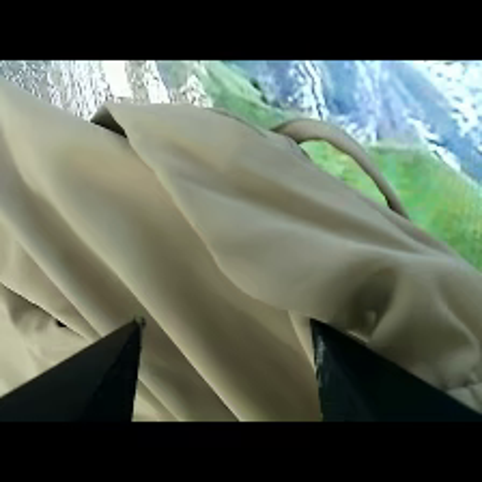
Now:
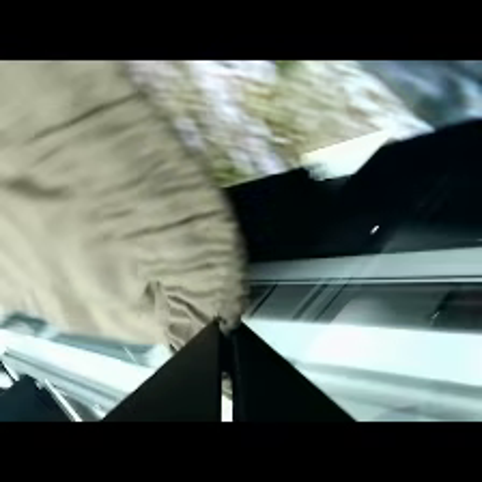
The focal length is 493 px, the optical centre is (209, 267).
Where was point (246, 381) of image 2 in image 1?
on the gripper
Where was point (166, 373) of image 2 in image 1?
on the gripper
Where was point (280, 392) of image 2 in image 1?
on the gripper
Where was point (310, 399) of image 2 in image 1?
on the gripper
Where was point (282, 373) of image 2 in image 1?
on the gripper
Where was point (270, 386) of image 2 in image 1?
on the gripper
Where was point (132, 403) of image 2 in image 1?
on the gripper
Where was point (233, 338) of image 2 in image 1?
on the gripper
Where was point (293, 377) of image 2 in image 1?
on the gripper
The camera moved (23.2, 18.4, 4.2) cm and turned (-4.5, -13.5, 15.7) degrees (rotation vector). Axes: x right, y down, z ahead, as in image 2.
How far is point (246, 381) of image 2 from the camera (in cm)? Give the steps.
Same point in image 1: it moves with the camera, so can't triangulate
Estimated depth ≈ 12.1 cm
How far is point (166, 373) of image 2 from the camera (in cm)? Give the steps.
Same point in image 1: it moves with the camera, so can't triangulate
Estimated depth ≈ 12.3 cm
